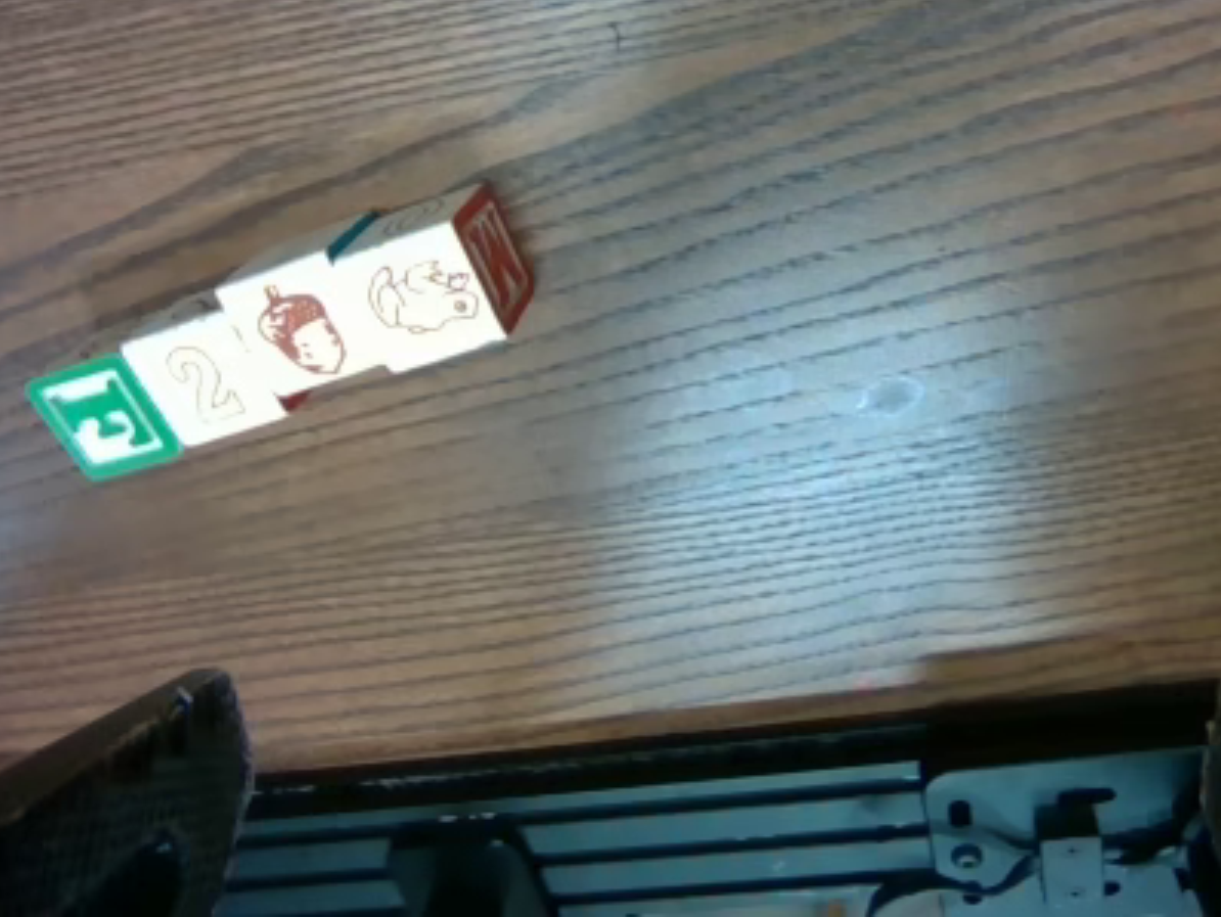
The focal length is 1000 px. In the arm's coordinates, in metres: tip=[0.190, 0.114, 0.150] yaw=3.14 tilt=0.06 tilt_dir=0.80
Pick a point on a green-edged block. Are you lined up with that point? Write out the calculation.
Green-edged block: at (99, 412)
Spot straight below the gripper: (755, 202)
Error right in the image ≈ -0.158 m
Error up in the image ≈ -0.046 m
Image right, in the arm's axes = (cos(yaw), sin(yaw)) = (cos(3.14), sin(3.14)) = (-1.000, 0.002)
Image up, in the arm's axes = (-sin(yaw), cos(yaw)) = (-0.002, -1.000)
Move = error right × image right + error up × image up = -0.158 × (-1.000, 0.002) + (-0.046) × (-0.002, -1.000) = (0.158, 0.046) m
Goal = tip + move = (0.190, 0.114) + (0.158, 0.046) = (0.348, 0.160) m
Length of the move = √(0.158² + 0.046²) = 0.165 m
Lined up (within 0.02 m)? 0.165 ≥ 0.02, so no
